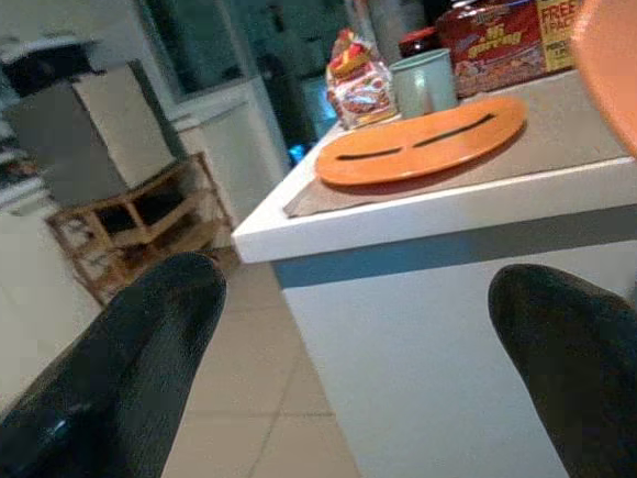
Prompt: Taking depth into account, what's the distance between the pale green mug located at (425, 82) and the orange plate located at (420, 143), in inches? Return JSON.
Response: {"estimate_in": 4.9}

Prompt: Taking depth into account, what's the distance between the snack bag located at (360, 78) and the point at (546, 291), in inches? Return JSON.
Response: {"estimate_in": 24.9}

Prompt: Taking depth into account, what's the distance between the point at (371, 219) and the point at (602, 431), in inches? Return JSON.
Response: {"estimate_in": 12.0}

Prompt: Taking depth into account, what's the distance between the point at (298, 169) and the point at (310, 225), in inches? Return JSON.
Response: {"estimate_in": 7.8}

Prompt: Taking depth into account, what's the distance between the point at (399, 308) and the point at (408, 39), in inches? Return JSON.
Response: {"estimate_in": 17.9}

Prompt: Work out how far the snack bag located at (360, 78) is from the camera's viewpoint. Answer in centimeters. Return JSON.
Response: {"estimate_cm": 66.5}

